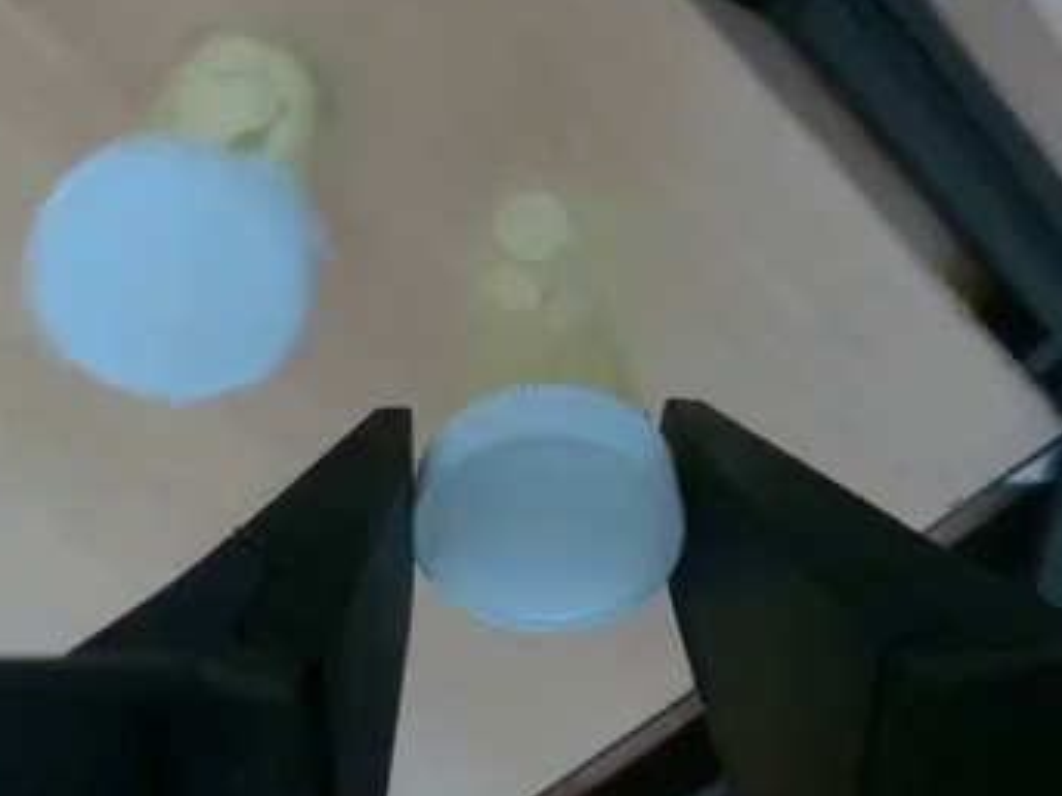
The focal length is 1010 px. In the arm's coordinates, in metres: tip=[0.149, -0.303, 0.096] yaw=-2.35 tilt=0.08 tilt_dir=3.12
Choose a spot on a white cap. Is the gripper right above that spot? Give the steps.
White cap: at (552, 521)
Where the gripper would land: (523, 449)
Gap right in the picture ≈ 0.001 m
Gap up in the picture ≈ 0.004 m
Picture right, in the arm's axes = (cos(yaw), sin(yaw)) = (cos(-2.35), sin(-2.35)) = (-0.703, -0.711)
Picture up, in the arm's axes = (-sin(yaw), cos(yaw)) = (0.711, -0.703)
Move = gap right × picture right + gap up × picture up = 0.001 × (-0.703, -0.711) + 0.004 × (0.711, -0.703) = (0.002, -0.004) m
New position = tip + move = (0.149, -0.303) + (0.002, -0.004) = (0.151, -0.307) m
Length of the move = √(0.002² + (-0.004)²) = 0.004 m
Lined up (within 0.02 m)? 0.004 < 0.02, so yes
